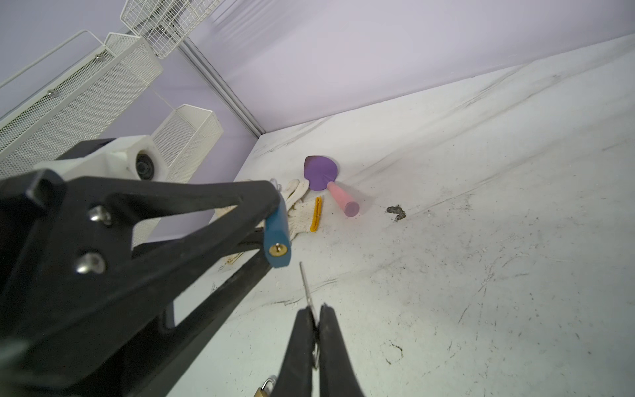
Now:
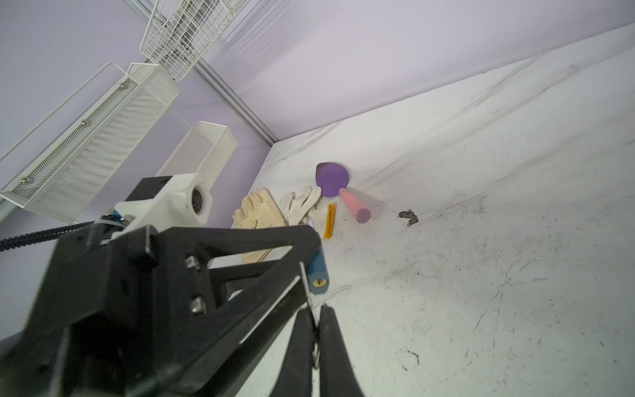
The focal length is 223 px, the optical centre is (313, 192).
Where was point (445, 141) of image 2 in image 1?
[435, 140]
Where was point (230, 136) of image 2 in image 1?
[215, 122]
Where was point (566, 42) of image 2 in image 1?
[549, 54]
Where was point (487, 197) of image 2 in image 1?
[474, 195]
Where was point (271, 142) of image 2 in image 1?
[258, 133]
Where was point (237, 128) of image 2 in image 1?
[224, 116]
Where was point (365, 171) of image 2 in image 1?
[354, 166]
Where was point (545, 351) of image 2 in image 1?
[524, 344]
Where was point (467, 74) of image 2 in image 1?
[457, 77]
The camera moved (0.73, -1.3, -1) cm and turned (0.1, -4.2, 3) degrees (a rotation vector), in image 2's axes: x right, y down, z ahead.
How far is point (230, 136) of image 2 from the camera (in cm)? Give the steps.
In image 1: (215, 122)
Lens distortion: small
Without the rotation = (215, 122) rotated by (-0.1, 4.2, -3) degrees = (231, 129)
Parallax in y = 129 - 136 = -7 px, too small to triangulate
Estimated depth: about 57.5 cm
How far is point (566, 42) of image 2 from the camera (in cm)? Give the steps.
In image 1: (549, 54)
Lens distortion: small, but non-square pixels can throw off triangulation
Estimated depth: about 34.0 cm
